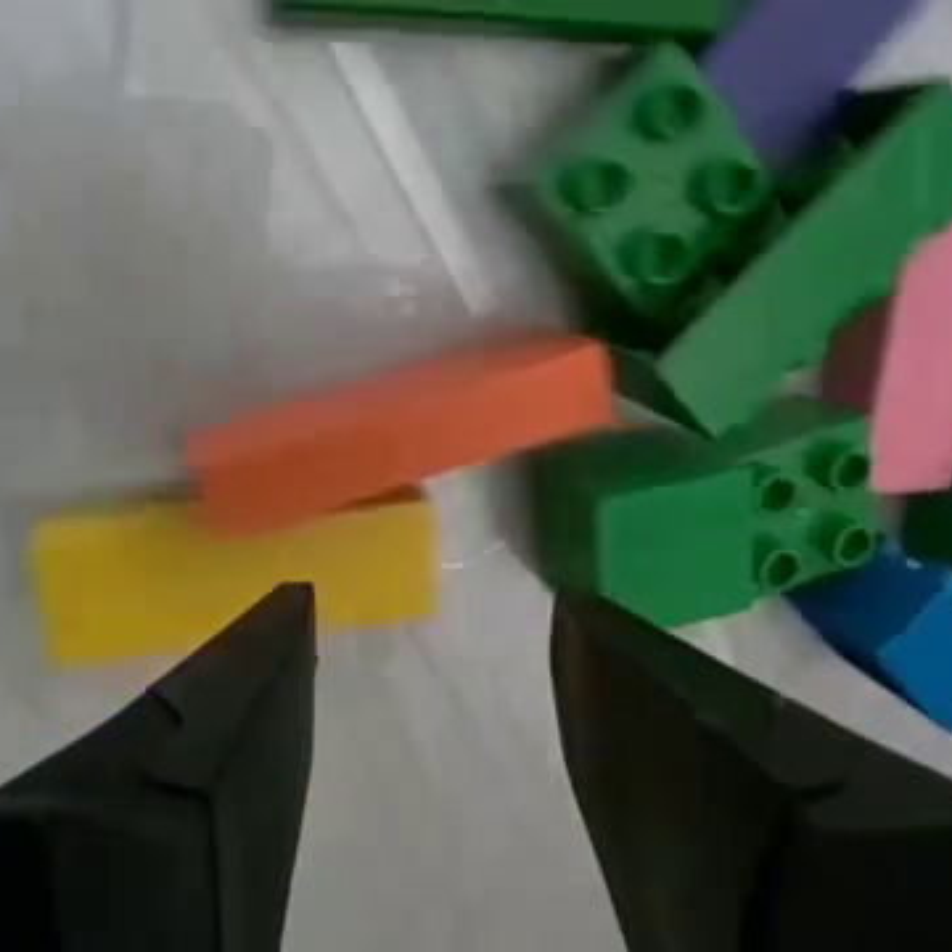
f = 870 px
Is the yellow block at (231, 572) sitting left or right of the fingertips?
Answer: left
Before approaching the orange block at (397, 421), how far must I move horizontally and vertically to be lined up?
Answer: left 0.4 centimetres, up 1.4 centimetres
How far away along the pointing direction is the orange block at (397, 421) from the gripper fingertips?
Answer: 4.2 centimetres
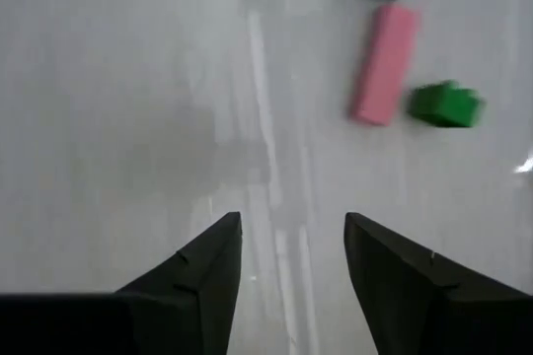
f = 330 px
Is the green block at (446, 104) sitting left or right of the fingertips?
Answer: right
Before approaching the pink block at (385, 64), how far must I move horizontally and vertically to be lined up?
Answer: right 7.3 centimetres, up 5.2 centimetres
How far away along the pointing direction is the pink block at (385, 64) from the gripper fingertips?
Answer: 12.9 centimetres
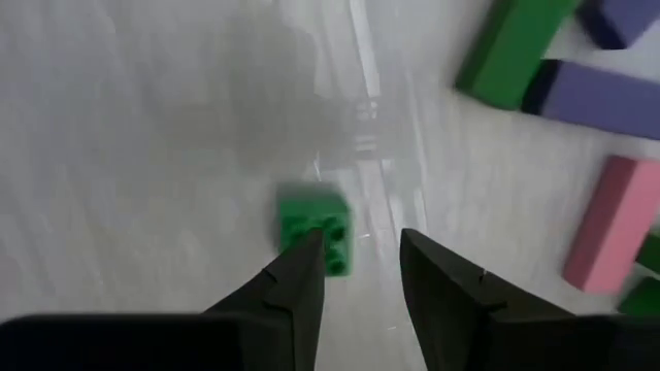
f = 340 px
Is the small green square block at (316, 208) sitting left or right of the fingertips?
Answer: left
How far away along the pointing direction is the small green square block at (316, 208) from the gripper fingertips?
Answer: 3.6 centimetres
